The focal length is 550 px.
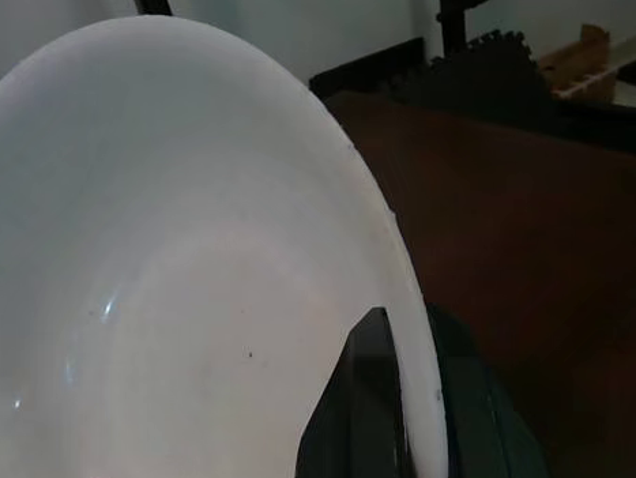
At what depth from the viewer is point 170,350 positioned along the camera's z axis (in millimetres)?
142

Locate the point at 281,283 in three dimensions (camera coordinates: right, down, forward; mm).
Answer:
(-8, 10, 123)

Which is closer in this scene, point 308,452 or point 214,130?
point 308,452

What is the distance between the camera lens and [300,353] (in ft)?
0.390

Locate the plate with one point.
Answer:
[164, 342]

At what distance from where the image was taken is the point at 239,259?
0.431 ft

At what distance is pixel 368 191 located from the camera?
2.93 inches

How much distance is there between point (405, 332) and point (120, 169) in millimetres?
89

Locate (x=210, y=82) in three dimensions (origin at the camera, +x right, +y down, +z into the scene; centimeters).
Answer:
(-1.9, -2.8, 10.3)

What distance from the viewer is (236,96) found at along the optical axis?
0.100m

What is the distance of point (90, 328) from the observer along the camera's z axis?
0.152 meters

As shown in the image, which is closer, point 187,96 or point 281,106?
point 281,106

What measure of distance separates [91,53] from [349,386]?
83 millimetres

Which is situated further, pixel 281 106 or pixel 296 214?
pixel 296 214

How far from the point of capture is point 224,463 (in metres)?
0.129

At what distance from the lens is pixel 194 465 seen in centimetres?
13.4

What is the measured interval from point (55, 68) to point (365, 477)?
10.2 centimetres
